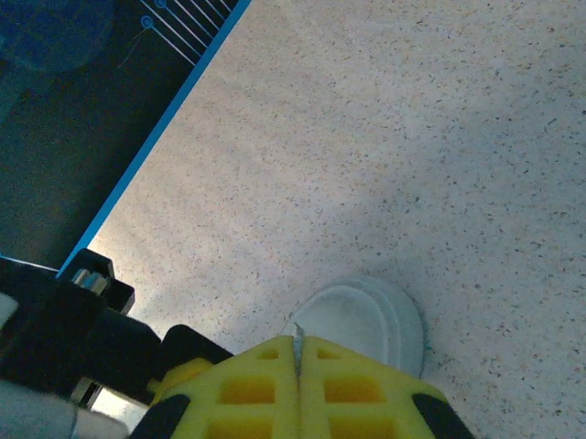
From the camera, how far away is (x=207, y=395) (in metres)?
0.064

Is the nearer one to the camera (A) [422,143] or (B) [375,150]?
(A) [422,143]

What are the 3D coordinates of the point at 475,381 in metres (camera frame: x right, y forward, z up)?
(0.110, 0.216, -0.097)

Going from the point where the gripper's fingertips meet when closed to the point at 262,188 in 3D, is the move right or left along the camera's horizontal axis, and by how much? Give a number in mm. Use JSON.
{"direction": "left", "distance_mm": 36}

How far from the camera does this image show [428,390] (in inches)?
2.52

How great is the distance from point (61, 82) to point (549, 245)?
619mm

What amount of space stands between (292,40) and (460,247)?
350 mm

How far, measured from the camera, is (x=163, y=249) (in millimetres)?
450

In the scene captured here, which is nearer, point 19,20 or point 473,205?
point 473,205

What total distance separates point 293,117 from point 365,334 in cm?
26.7

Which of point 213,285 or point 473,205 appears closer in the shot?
point 473,205

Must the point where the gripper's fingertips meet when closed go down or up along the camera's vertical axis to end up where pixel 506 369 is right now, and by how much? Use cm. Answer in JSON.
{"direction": "down", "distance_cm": 5.2}

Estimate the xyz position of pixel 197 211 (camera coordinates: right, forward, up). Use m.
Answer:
(-0.119, 0.439, 0.014)

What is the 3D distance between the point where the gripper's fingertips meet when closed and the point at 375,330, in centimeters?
13.4

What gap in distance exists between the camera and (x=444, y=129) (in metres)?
0.291

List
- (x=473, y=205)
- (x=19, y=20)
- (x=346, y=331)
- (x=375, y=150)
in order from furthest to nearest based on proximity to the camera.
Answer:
1. (x=19, y=20)
2. (x=375, y=150)
3. (x=473, y=205)
4. (x=346, y=331)

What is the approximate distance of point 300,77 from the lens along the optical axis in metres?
0.422

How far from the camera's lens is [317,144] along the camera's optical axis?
36.6cm

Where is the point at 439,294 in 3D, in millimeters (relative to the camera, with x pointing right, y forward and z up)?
(100, 247, -50)

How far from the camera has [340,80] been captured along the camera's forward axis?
38.2 centimetres

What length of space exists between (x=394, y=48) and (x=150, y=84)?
417 mm

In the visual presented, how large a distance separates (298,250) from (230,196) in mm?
127

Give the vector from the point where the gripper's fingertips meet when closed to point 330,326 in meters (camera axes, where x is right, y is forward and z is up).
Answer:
(0.021, 0.134, -0.031)

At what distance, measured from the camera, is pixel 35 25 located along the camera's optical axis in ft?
1.549

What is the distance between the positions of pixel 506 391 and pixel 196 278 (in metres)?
0.300

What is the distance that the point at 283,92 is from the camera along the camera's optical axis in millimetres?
431

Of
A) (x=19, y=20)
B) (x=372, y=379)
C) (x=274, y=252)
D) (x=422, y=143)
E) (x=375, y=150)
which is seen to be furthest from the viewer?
(x=19, y=20)
